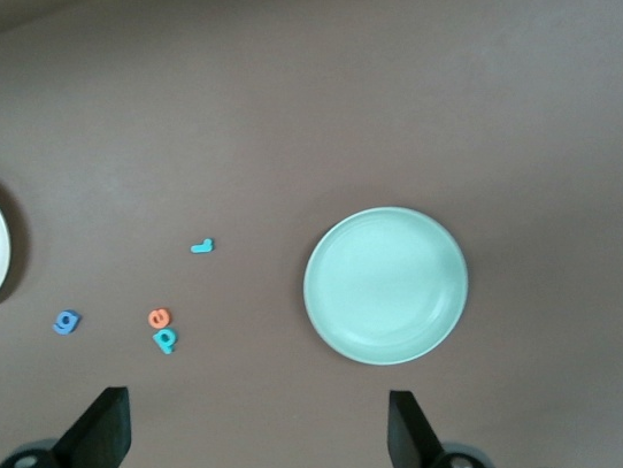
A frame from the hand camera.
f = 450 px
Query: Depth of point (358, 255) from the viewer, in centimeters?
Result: 56.1 centimeters.
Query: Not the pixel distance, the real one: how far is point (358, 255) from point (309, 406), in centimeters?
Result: 21.4 centimeters.
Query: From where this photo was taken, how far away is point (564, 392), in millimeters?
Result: 590 millimeters.
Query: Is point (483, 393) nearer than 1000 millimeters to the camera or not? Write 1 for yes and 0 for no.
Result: 1
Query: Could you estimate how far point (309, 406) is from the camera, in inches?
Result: 23.2 inches.
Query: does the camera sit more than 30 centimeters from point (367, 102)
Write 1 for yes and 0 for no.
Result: 1
